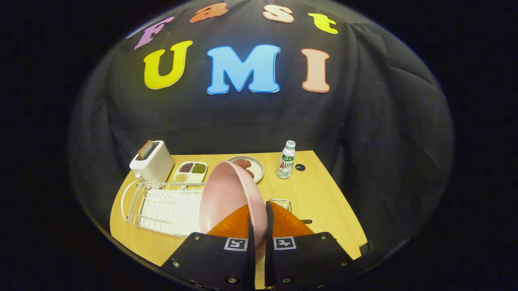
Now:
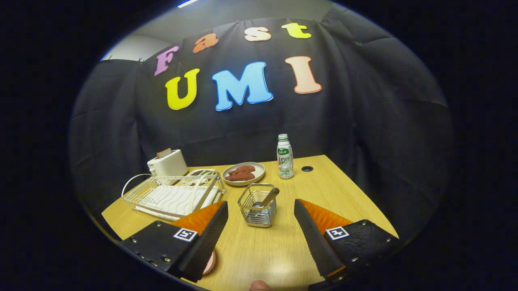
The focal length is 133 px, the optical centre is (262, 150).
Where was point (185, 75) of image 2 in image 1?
[172, 48]
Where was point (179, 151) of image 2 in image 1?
[162, 143]
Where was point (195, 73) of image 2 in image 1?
[185, 46]
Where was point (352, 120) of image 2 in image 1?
[343, 123]
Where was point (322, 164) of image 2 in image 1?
[313, 163]
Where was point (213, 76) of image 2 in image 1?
[209, 52]
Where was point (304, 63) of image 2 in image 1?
[321, 60]
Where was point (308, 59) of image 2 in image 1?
[326, 56]
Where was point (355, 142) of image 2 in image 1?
[340, 142]
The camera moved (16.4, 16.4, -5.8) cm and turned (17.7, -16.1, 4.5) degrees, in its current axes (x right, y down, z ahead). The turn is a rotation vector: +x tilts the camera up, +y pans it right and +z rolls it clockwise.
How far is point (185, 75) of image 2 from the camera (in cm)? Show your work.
In image 1: (172, 48)
Lens distortion: too large to triangulate
Estimated depth ≈ 65.1 cm
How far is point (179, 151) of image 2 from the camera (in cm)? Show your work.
In image 1: (162, 143)
Lens distortion: too large to triangulate
Estimated depth ≈ 65.5 cm
